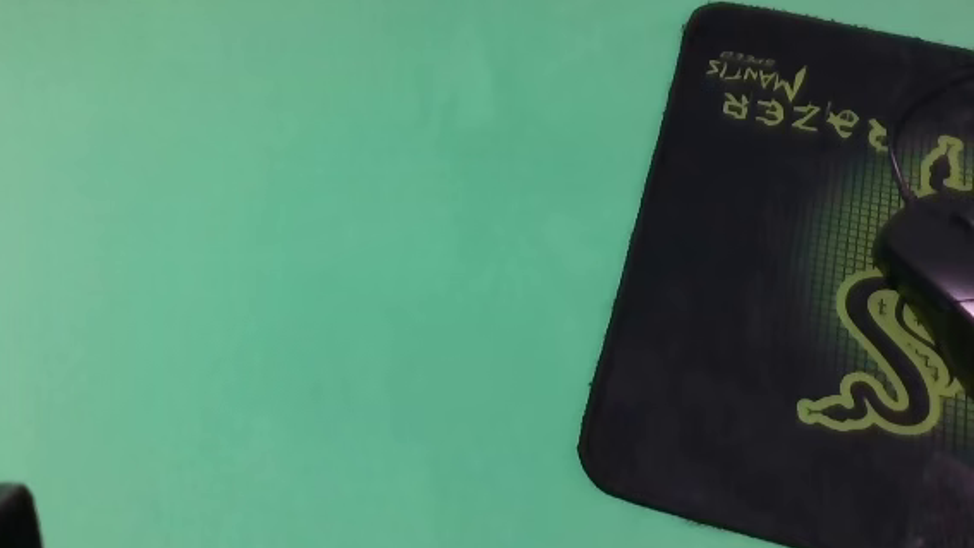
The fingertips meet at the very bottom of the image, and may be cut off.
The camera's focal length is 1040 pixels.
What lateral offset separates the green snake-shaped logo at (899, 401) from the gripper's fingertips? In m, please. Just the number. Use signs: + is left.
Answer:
-0.166
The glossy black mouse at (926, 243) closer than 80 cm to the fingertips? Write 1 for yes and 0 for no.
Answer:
1
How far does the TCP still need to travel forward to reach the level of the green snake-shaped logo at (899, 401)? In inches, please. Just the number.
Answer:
9.0
